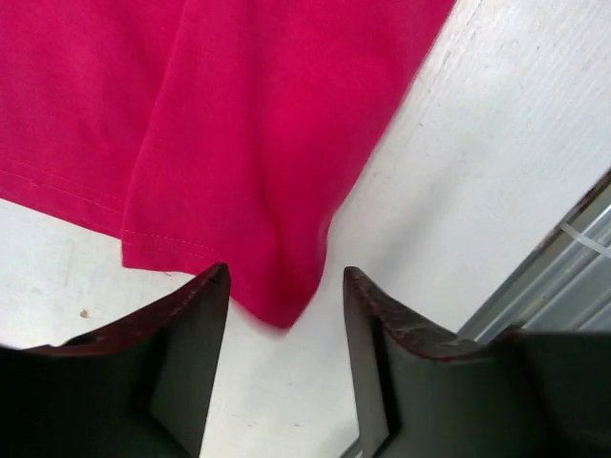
Does point <134, 339> lie beyond 4 cm of the camera? Answer in JSON. Answer: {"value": true}
In three-dimensional space, how far apart are point <175, 354> and point <134, 339> (cm)? Answer in JSON. Answer: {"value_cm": 1.6}
how far apart point <178, 377> and point <369, 425>
(in cm) Answer in JSON. Answer: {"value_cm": 5.0}
Estimate depth: point <158, 399>. (in cm) Answer in JSON. Answer: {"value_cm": 8.0}
Identify whichever of point <175, 354> and point <97, 101> lies farther from the camera. Answer in JSON. Answer: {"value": "point <97, 101>"}
please estimate depth for point <369, 425>
(in cm) Answer in JSON. Answer: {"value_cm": 9.6}
